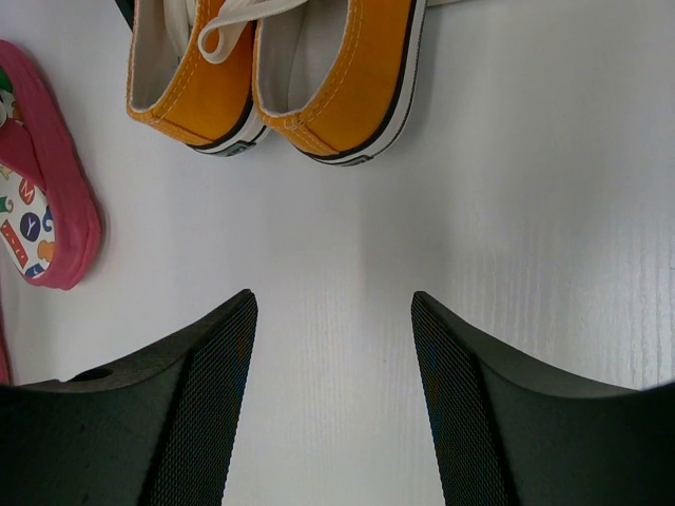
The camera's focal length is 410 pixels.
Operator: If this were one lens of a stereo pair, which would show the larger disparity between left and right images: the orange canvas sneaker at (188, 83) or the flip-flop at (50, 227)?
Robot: the orange canvas sneaker
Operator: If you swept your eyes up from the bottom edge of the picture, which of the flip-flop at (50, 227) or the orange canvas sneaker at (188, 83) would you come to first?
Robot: the flip-flop
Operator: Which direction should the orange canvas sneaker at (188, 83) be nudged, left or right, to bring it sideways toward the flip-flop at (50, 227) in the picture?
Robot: left
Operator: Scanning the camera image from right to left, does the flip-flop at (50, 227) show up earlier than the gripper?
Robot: no
